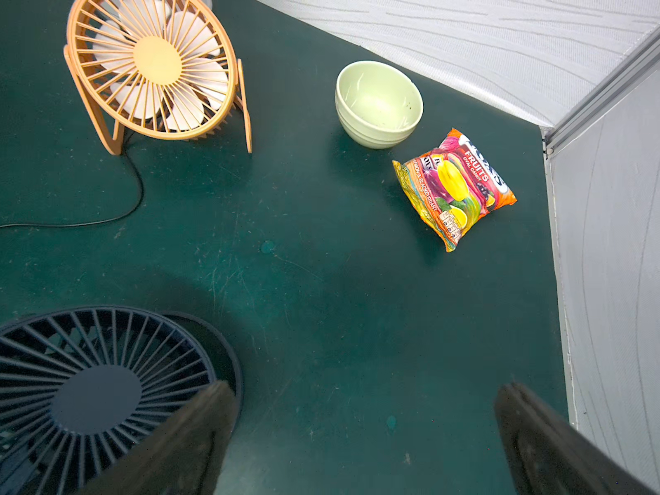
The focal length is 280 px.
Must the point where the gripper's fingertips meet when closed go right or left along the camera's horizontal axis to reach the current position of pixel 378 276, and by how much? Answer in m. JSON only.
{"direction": "right", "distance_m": 0.049}

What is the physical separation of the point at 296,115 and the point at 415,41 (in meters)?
0.26

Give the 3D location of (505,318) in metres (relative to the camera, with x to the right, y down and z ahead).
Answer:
(0.229, 0.085, 0.338)

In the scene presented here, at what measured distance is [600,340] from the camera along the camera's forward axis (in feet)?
1.12

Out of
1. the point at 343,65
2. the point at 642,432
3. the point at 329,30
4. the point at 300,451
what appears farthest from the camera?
the point at 329,30

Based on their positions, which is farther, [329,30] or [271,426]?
[329,30]

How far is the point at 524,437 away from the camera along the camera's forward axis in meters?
0.07

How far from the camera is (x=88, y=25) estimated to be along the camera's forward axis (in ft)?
0.87

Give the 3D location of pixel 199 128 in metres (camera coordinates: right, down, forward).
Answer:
(-0.132, -0.114, 0.300)

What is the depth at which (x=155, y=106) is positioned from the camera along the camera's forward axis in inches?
11.66

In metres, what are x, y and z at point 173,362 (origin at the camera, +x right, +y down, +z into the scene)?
(-0.107, 0.074, 0.207)

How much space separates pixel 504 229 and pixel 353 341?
28.1 centimetres

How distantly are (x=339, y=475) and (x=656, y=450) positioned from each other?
13.45 inches

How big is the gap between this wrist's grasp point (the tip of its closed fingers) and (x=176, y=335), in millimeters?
187

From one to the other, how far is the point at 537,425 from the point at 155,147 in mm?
413

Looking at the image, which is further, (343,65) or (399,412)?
(343,65)

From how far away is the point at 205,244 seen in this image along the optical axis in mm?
316

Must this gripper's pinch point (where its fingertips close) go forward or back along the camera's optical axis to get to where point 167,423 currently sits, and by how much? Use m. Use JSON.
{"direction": "back", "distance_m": 0.017}

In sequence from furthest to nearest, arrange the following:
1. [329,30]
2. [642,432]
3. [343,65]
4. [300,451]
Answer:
[329,30], [343,65], [642,432], [300,451]

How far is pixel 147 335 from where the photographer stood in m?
0.23

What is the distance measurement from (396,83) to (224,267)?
32.1cm

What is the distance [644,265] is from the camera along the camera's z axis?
1.020 ft

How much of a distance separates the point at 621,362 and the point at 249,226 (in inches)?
19.09

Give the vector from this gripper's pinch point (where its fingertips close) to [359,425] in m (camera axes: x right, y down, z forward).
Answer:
(0.020, 0.113, 0.176)

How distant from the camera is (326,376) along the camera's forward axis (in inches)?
11.16

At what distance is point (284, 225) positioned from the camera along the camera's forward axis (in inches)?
13.35

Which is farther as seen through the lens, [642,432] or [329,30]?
[329,30]
